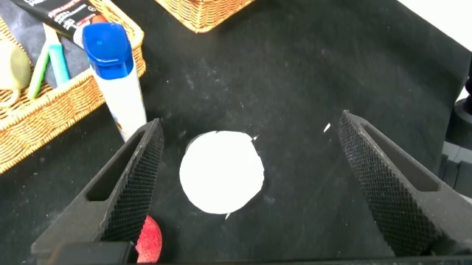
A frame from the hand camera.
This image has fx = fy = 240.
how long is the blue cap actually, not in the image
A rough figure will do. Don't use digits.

Four centimetres.

